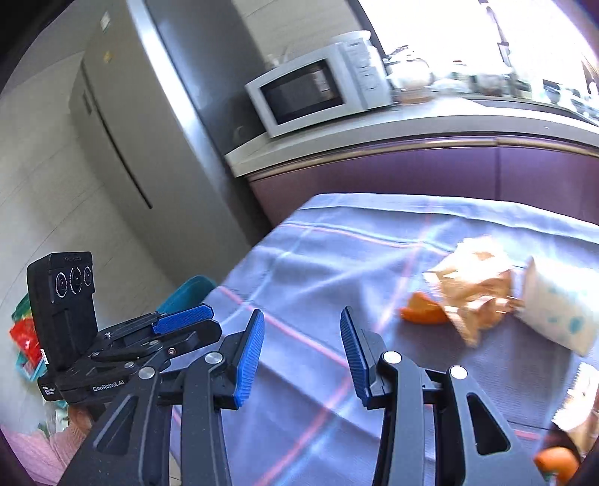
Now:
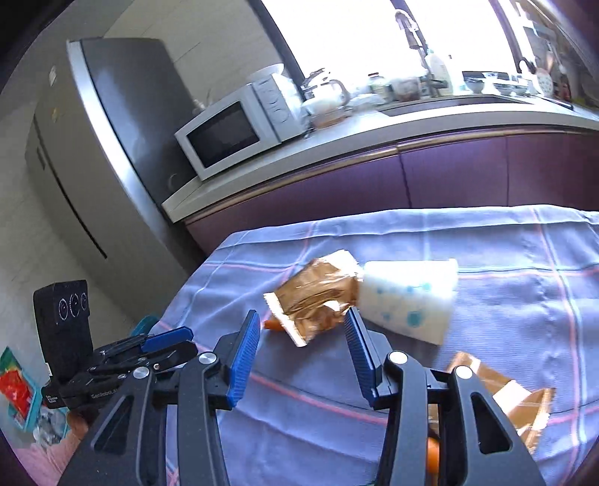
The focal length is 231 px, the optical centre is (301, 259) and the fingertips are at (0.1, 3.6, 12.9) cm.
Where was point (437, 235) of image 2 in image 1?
[558, 241]
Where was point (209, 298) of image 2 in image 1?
[299, 267]
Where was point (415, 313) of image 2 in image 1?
[577, 319]
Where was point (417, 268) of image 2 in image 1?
[567, 271]
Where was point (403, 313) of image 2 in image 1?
[568, 318]
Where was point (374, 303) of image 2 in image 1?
[543, 304]
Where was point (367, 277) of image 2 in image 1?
[536, 273]
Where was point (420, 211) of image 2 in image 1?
[543, 212]
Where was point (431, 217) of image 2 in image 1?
[553, 221]
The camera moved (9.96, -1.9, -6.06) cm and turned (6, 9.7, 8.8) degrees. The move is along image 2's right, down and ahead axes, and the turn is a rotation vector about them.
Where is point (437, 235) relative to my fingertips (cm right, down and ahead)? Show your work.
In image 1: (558, 241)
Lens distortion: too large to triangulate
Depth ≈ 24.5 cm
Right of the camera ≈ 16.5 cm
Down from the camera ≈ -2.9 cm
From the fingertips = (right, down, depth) - fingertips = (16.5, -2.9, 24.5) - (0.1, 3.6, 12.9) = (16.4, -6.5, 11.6) cm
Would closing now pinch that exact spot? no
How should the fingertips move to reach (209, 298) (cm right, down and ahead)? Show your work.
In image 1: (299, 267)
Lens distortion: too large to triangulate
Depth ≈ 34.1 cm
Right of the camera ≈ -14.6 cm
Down from the camera ≈ 6.3 cm
From the fingertips = (right, down, depth) - fingertips = (-14.6, 6.3, 34.1) - (0.1, 3.6, 12.9) = (-14.7, 2.7, 21.2) cm
Would closing now pinch that exact spot? no
